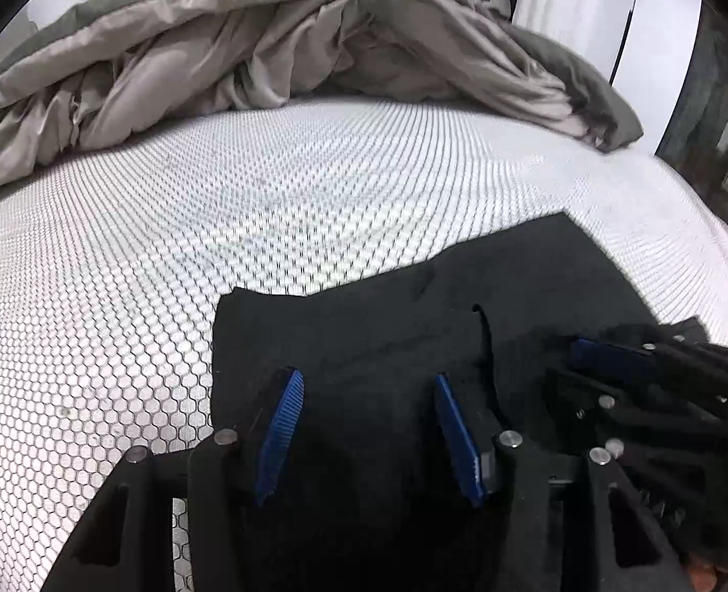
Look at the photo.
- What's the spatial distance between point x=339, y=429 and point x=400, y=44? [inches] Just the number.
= 22.7
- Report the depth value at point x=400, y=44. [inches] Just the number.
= 16.4
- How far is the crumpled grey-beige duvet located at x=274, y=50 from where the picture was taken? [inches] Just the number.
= 14.8
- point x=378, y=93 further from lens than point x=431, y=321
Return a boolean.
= true
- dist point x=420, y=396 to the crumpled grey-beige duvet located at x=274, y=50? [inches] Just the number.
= 20.7
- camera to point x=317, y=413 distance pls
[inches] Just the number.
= 4.7
